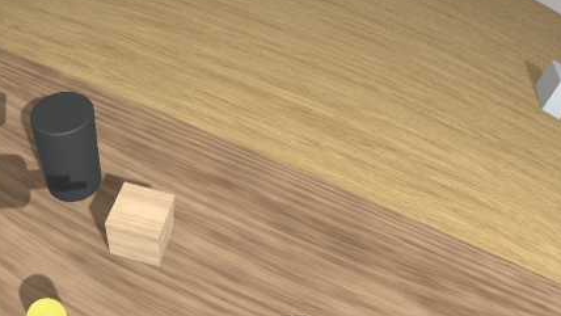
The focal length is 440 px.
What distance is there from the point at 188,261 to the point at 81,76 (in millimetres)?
1281

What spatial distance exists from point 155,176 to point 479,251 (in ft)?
1.143

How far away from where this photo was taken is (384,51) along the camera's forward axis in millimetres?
1986

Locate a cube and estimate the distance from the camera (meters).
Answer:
(140, 223), 0.318 meters

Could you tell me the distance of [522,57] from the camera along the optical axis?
8.113 feet

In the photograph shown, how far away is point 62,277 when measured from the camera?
1.028 feet

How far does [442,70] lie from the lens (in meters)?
2.010

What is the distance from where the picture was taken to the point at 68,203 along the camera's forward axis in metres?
0.363

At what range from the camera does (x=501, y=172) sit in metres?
1.558

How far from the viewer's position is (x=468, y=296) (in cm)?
38.8

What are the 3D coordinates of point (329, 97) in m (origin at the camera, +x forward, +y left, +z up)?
(1.617, -0.185, 0.226)

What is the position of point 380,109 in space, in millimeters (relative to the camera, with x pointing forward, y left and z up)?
(1642, -386, 187)

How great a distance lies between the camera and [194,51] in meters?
1.643
